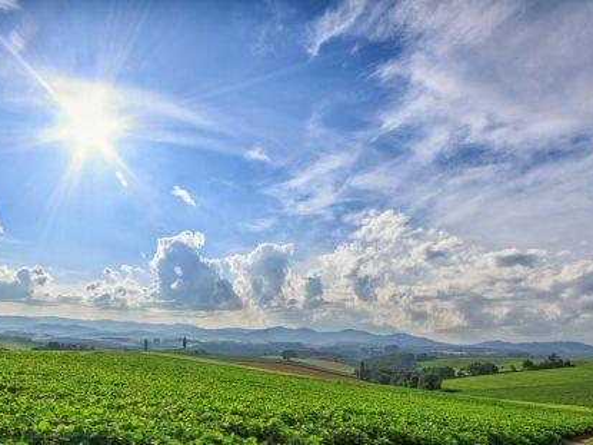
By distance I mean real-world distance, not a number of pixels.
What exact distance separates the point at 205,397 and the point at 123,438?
71.4 feet

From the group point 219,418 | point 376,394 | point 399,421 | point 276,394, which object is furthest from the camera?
point 376,394

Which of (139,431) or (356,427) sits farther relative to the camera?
(356,427)

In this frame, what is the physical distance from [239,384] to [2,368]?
25.0 m

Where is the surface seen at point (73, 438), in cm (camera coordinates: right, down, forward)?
(-644, 625, 1270)

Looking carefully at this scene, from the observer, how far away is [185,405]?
84.1 ft

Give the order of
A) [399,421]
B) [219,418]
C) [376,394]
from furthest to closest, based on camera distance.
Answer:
[376,394]
[399,421]
[219,418]

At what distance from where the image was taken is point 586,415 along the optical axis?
66.1 m

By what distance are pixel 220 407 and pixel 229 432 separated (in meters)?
6.59

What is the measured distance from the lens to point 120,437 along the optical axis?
43.0ft

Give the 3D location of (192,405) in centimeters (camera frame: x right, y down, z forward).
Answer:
(-599, 1043, 2582)

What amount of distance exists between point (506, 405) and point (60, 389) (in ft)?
225

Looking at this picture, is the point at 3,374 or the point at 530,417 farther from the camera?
the point at 530,417

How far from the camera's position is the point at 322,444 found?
20024 millimetres

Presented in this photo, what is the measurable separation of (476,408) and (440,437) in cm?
3700

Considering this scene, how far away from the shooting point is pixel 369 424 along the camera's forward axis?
24.8 meters

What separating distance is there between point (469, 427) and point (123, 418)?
930 inches

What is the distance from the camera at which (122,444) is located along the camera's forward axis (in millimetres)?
13086

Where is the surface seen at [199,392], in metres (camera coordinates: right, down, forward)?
(-7.87, 13.67, 36.46)

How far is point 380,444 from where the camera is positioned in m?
22.2

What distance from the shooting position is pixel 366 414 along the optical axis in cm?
3133

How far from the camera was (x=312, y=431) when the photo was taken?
21093 millimetres
